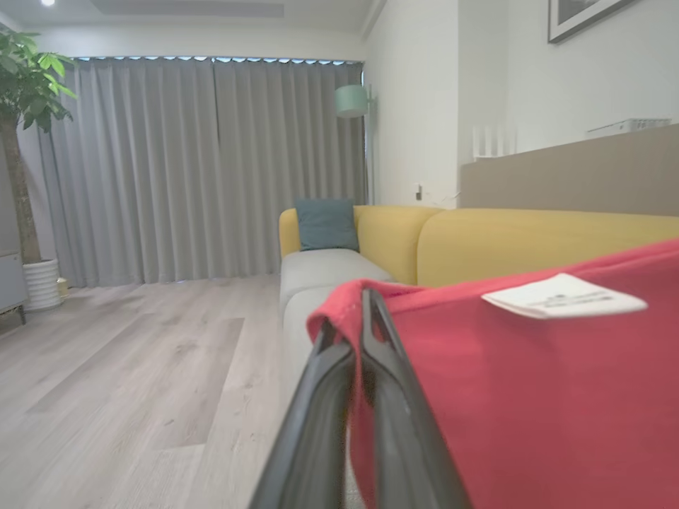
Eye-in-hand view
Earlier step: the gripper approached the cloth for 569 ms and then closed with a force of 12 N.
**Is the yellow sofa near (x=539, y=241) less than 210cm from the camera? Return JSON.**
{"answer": true}

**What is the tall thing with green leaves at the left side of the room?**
A potted plant

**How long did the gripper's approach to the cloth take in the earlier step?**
569 ms

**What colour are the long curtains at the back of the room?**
The curtains are grey.

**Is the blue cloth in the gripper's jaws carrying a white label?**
The cloth in the gripper's jaws is red, not blue, and it does have a white label.

